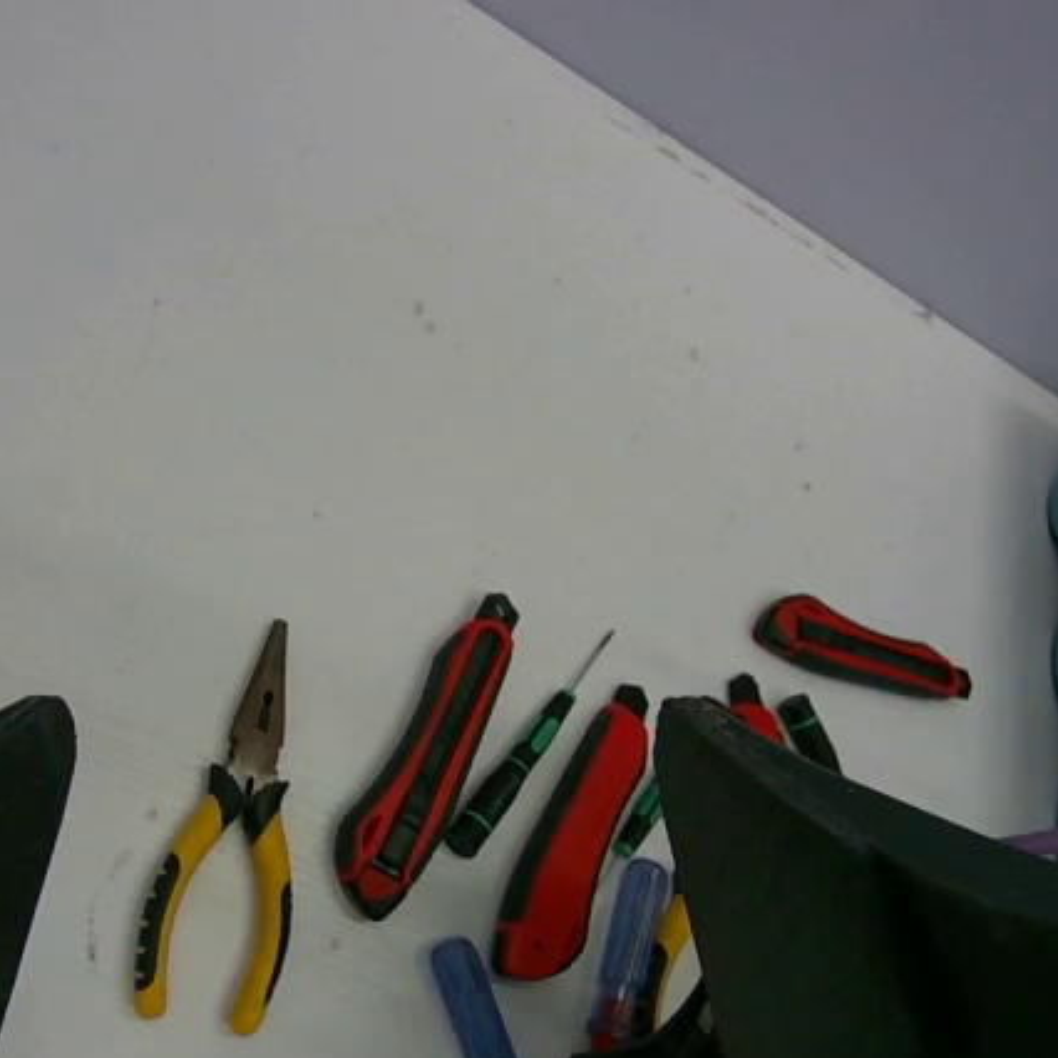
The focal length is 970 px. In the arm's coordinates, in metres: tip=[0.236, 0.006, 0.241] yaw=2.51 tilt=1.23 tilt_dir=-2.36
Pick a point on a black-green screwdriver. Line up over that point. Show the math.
Black-green screwdriver: pixel (495, 795)
Spot straight below the gripper: (128, 843)
Gap right in the image: about 0.155 m
Gap up in the image: about 0.024 m
Image right, in the arm's axes = (cos(yaw), sin(yaw)) = (cos(2.51), sin(2.51)) = (-0.807, 0.590)
Image up, in the arm's axes = (-sin(yaw), cos(yaw)) = (-0.590, -0.807)
Move = gap right * image right + gap up * image up = 0.155 * (-0.807, 0.590) + 0.024 * (-0.590, -0.807) = (-0.139, 0.072) m
New position = tip + move = (0.236, 0.006) + (-0.139, 0.072) = (0.097, 0.078) m
Distance to move = sqrt((-0.139)^2 + 0.072^2) = 0.157 m
Lined up before moving (within 0.02 m)? 0.157 >= 0.02, so no
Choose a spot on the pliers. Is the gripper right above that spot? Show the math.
Pliers: pixel (239, 788)
Spot straight below the gripper: (128, 843)
Gap right in the image: about 0.040 m
Gap up in the image: about 0.022 m
Image right, in the arm's axes = (cos(yaw), sin(yaw)) = (cos(2.51), sin(2.51)) = (-0.807, 0.590)
Image up, in the arm's axes = (-sin(yaw), cos(yaw)) = (-0.590, -0.807)
Move = gap right * image right + gap up * image up = 0.040 * (-0.807, 0.590) + 0.022 * (-0.590, -0.807) = (-0.045, 0.006) m
New position = tip + move = (0.236, 0.006) + (-0.045, 0.006) = (0.191, 0.012) m
Distance to move = sqrt((-0.045)^2 + 0.006^2) = 0.045 m
Lined up (within 0.02 m)? 0.045 >= 0.02, so no
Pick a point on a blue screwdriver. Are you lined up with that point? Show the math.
Blue screwdriver: pixel (455, 962)
Spot straight below the gripper: (128, 843)
Gap right in the image: about 0.135 m
Gap up in the image: about -0.045 m
Image right, in the arm's axes = (cos(yaw), sin(yaw)) = (cos(2.51), sin(2.51)) = (-0.807, 0.590)
Image up, in the arm's axes = (-sin(yaw), cos(yaw)) = (-0.590, -0.807)
Move = gap right * image right + gap up * image up = 0.135 * (-0.807, 0.590) + (-0.045) * (-0.590, -0.807) = (-0.082, 0.116) m
New position = tip + move = (0.236, 0.006) + (-0.082, 0.116) = (0.154, 0.122) m
Distance to move = sqrt((-0.082)^2 + 0.116^2) = 0.142 m
Lined up (within 0.02 m)? 0.142 >= 0.02, so no
